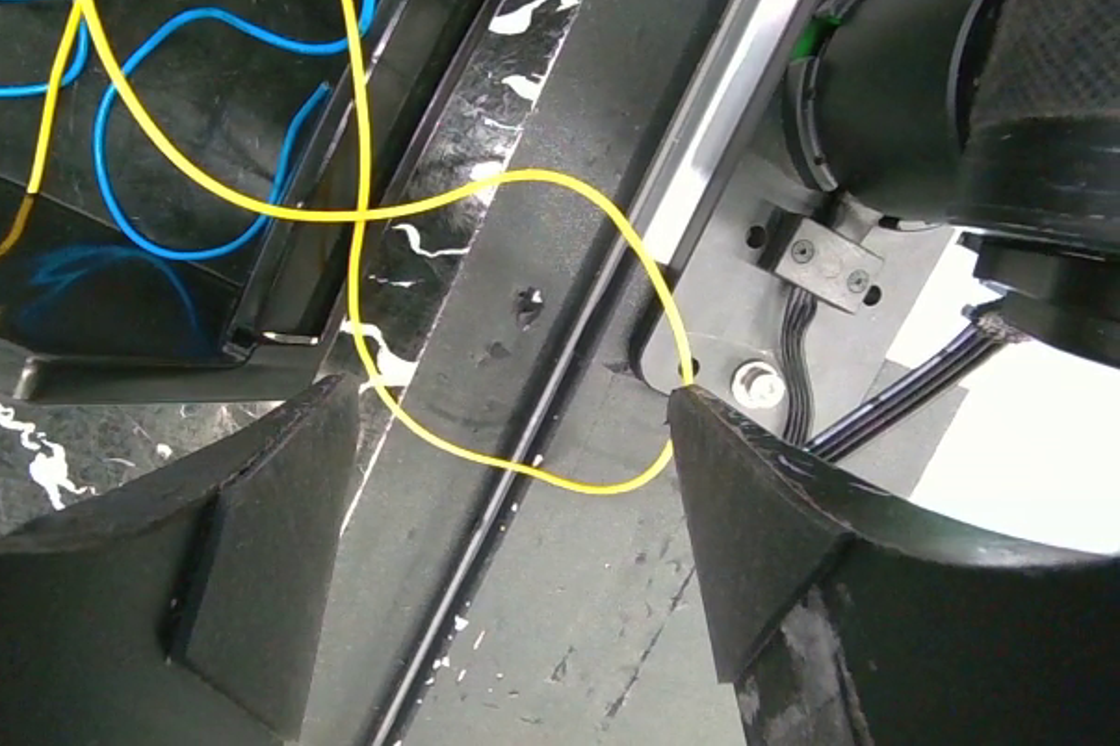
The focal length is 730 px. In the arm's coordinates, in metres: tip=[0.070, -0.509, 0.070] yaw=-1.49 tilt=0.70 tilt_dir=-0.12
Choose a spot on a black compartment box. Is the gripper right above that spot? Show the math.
Black compartment box: at (52, 310)
Spot straight below the gripper: (484, 330)
Gap right in the image ≈ -0.087 m
Gap up in the image ≈ 0.021 m
Image right, in the arm's axes = (cos(yaw), sin(yaw)) = (cos(-1.49), sin(-1.49)) = (0.081, -0.997)
Image up, in the arm's axes = (-sin(yaw), cos(yaw)) = (0.997, 0.081)
Move = gap right × image right + gap up × image up = -0.087 × (0.081, -0.997) + 0.021 × (0.997, 0.081) = (0.014, 0.088) m
Target = tip + move = (0.070, -0.509) + (0.014, 0.088) = (0.084, -0.421) m
Distance to move = √(0.014² + 0.088²) = 0.089 m
Lined up (within 0.02 m)? 0.089 ≥ 0.02, so no
